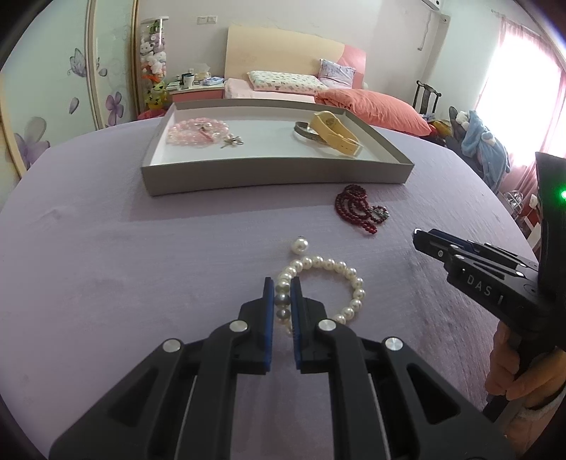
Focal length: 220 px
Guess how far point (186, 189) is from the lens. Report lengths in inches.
I'd estimate 7.4 in.
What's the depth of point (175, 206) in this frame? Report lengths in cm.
It's roughly 18.0 cm from the lens.
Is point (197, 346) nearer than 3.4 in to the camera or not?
yes
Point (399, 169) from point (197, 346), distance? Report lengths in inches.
roughly 11.1 in
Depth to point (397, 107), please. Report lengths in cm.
Somewhere near 108.5 cm.
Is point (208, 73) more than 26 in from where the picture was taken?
yes
